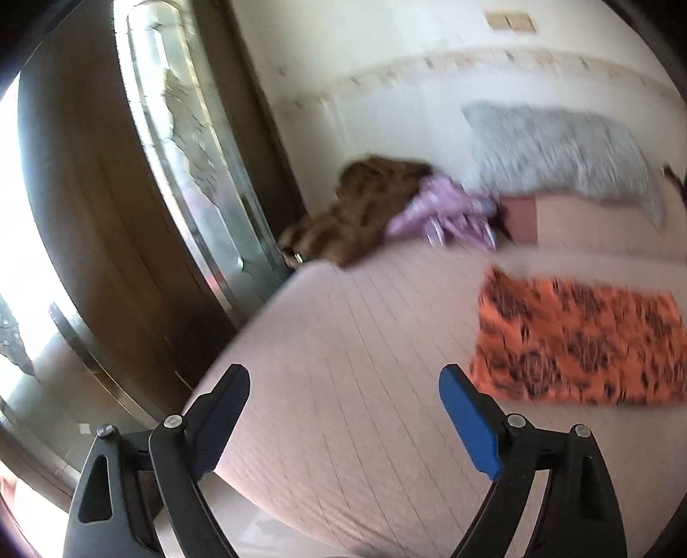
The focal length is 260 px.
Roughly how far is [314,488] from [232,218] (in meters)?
0.897

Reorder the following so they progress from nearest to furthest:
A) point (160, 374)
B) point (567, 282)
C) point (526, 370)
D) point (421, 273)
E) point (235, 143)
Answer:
point (526, 370), point (567, 282), point (421, 273), point (160, 374), point (235, 143)

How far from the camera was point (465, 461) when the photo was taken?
23.7cm

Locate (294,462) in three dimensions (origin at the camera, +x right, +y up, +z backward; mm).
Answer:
(-64, -222, -293)

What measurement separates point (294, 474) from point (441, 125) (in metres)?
1.047

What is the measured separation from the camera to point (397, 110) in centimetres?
79.1

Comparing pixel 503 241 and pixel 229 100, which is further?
pixel 229 100

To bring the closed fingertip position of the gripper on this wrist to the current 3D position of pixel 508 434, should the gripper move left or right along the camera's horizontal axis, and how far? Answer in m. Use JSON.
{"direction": "right", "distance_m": 0.054}

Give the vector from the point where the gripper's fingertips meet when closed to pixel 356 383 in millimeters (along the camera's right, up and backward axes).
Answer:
(20, -100, -251)

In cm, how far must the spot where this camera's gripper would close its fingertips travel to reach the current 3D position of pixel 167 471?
9.7

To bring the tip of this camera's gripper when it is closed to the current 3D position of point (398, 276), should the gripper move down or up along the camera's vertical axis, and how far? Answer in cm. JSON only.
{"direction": "up", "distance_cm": 7.5}

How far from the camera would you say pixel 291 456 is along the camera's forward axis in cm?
30.3

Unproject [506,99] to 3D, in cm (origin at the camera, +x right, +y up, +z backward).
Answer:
(54.2, 65.0, -56.9)

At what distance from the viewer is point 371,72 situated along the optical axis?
0.724 m

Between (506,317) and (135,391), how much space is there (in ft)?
3.165

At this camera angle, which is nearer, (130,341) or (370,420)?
(370,420)

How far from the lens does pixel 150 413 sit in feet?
2.063

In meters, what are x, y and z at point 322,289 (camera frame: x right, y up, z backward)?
(-0.050, 0.013, -0.633)

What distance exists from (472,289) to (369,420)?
0.326 meters

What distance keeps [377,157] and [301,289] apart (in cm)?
63.0

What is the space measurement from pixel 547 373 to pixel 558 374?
0.055 feet

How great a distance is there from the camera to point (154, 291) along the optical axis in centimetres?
65.0

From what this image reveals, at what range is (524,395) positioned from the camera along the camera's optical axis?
0.259 meters

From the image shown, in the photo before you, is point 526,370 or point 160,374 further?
point 160,374

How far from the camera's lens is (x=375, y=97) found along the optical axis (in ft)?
2.595

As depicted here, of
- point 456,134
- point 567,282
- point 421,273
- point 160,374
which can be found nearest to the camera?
point 567,282

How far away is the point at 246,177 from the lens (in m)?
0.901
